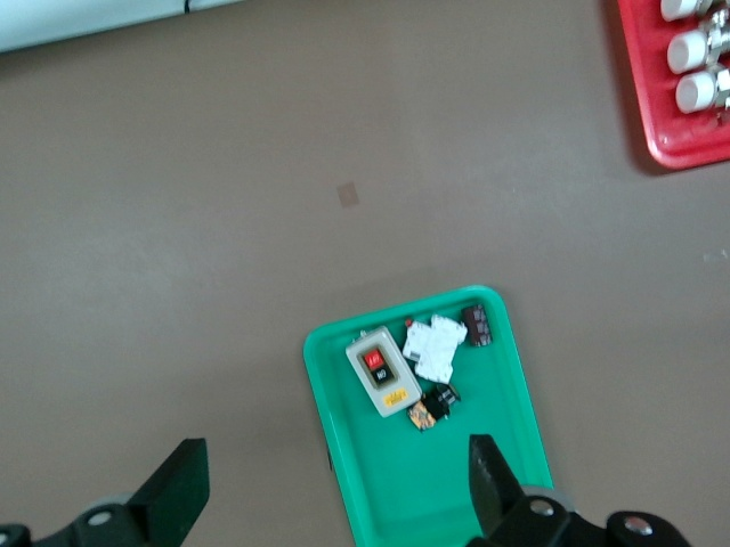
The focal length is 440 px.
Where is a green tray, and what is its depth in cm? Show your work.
Position in the image: (402, 475)
Opposite edges: (329, 453), (530, 399)
Span in the image = √((530 − 329)² + (453 − 399)²) = 208 px
Real span ≈ 26.4 cm
Distance from the camera = focal length × real span ÷ span in the image = 440 × 26.4 ÷ 208 = 55.8 cm
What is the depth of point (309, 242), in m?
0.589
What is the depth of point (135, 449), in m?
0.618
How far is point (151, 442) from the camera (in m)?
0.616
